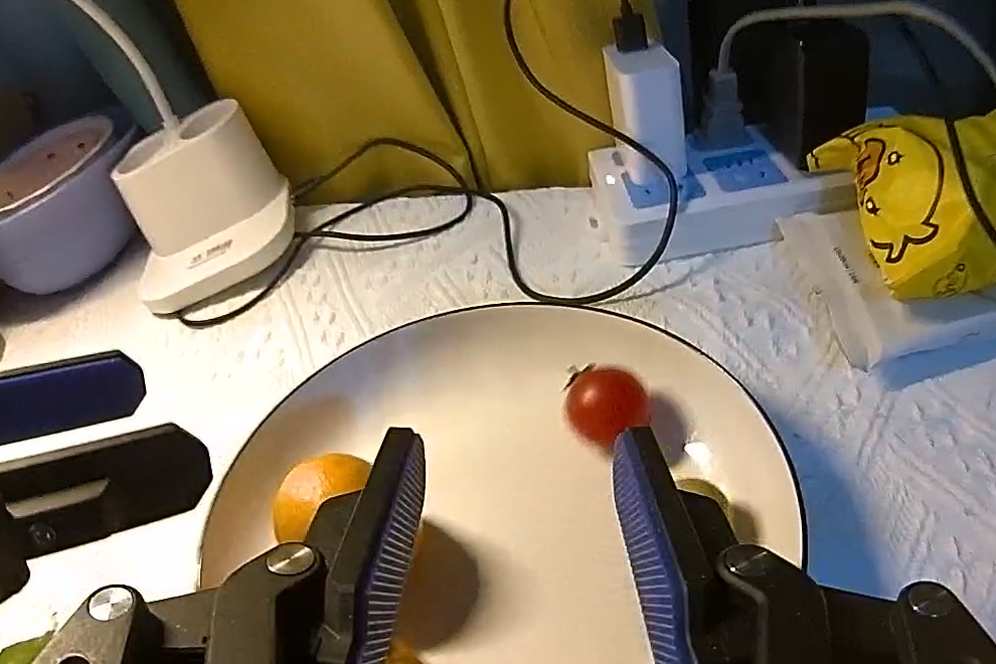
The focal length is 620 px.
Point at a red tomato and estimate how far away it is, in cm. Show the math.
Pixel: (607, 401)
Edges: (570, 423), (638, 380)
Size in the image = sqrt((638 - 570)^2 + (423 - 380)^2) = 80 px
True size: about 2.5 cm
Distance = focal length * true size / size in the image = 620 * 2.5 / 80 = 19.4 cm
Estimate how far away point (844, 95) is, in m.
0.24
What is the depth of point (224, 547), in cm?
16.7
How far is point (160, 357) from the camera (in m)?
0.28
